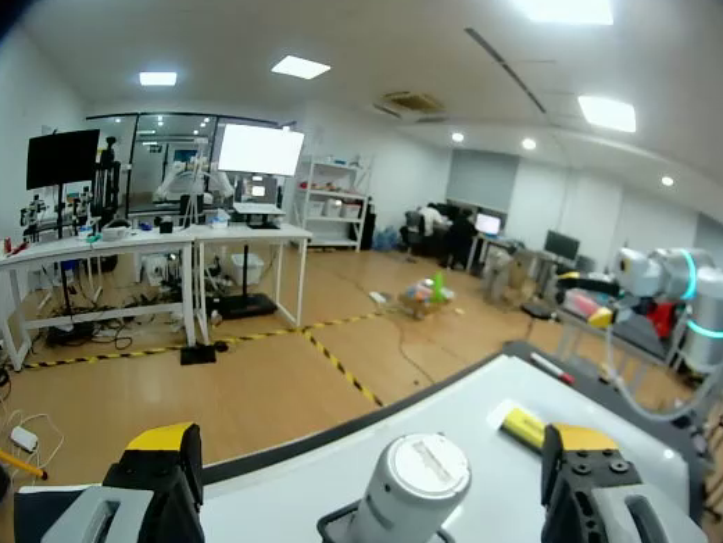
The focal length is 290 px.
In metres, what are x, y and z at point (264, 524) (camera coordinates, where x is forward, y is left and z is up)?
(0.204, 0.105, -0.252)

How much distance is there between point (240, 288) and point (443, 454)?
9.561 feet

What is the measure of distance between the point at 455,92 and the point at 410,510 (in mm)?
3949

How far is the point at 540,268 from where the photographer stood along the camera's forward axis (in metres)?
4.06

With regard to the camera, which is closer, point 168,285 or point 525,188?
point 168,285

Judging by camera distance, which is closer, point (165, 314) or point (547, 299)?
point (165, 314)

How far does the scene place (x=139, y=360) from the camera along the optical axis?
4.613ft

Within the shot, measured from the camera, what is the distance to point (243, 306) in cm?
229.3

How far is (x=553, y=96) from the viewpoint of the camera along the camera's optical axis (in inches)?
87.30

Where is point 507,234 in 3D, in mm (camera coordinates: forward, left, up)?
(4564, -2463, 687)

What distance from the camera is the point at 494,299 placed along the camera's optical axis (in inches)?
143.39

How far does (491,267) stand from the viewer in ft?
11.84

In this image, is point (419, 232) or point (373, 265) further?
point (419, 232)

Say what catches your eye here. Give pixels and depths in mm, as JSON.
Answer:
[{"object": "probe", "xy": [408, 503], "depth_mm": 98}]

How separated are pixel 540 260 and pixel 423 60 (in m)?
3.39

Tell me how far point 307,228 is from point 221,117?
2786 millimetres

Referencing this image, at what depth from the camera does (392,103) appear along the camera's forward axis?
13.149 feet

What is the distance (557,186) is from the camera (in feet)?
12.55
